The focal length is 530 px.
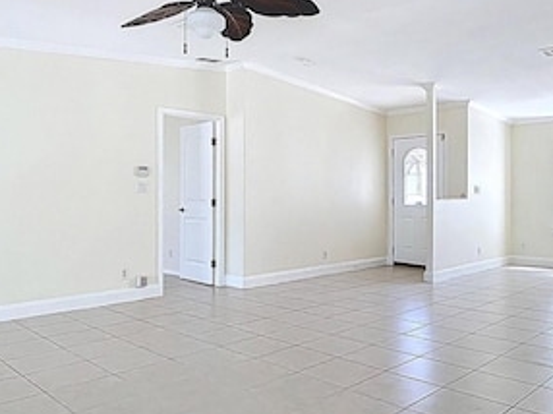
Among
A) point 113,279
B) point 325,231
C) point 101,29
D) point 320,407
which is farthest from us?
point 325,231

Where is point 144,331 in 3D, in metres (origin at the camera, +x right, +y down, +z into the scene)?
(-1.13, 1.08, 4.80)

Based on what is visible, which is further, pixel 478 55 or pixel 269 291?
pixel 269 291

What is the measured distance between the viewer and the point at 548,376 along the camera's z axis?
340 cm

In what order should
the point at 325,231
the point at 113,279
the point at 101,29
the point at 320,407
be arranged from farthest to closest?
the point at 325,231 → the point at 113,279 → the point at 101,29 → the point at 320,407

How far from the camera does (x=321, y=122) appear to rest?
7.71 meters

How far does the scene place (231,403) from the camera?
314cm

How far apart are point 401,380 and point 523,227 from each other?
260 inches

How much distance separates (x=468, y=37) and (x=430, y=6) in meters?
0.93

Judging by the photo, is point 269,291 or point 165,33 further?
point 269,291

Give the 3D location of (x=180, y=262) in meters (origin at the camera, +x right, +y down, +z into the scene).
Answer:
(-1.32, 0.77, 7.74)

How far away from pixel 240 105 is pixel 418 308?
10.6 ft

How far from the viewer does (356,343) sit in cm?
429

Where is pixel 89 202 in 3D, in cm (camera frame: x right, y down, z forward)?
(-192, -6, 577)

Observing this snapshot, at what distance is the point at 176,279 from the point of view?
7.57 m

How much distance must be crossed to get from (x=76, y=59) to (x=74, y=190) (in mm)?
1348

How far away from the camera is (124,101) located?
5.98 m

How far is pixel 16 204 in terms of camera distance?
5.32m

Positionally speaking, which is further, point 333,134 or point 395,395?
point 333,134

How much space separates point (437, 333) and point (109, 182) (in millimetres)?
3710

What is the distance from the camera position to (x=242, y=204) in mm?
6737

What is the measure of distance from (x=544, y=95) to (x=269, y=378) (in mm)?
5813

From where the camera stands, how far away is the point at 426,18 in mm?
4385
